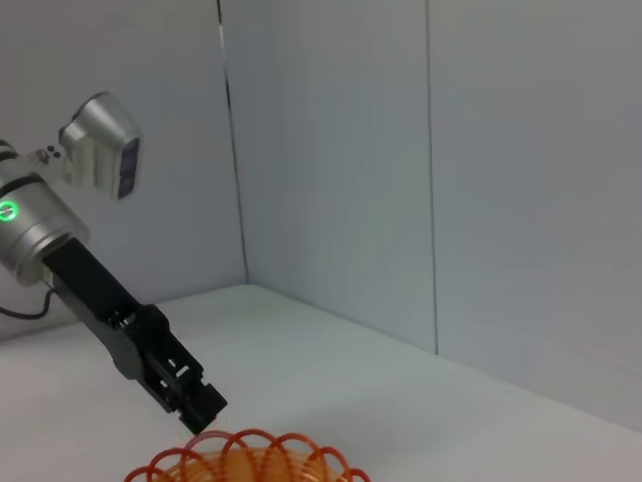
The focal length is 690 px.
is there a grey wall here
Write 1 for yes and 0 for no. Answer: 1
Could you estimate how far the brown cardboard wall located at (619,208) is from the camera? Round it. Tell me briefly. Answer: I can't spot any brown cardboard wall.
